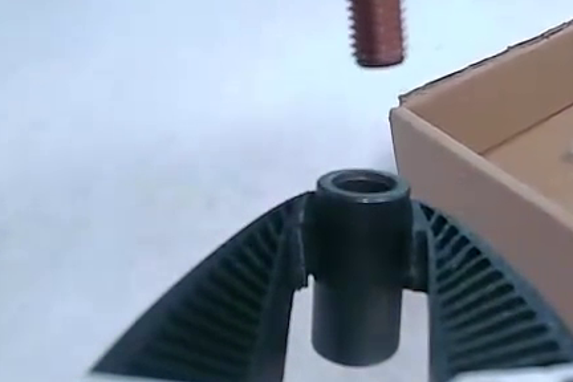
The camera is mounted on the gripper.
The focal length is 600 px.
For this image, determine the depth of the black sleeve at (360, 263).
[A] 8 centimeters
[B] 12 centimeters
[B] 12 centimeters
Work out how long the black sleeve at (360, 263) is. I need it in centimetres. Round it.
4 centimeters
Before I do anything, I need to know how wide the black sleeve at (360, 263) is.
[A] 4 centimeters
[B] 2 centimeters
[B] 2 centimeters
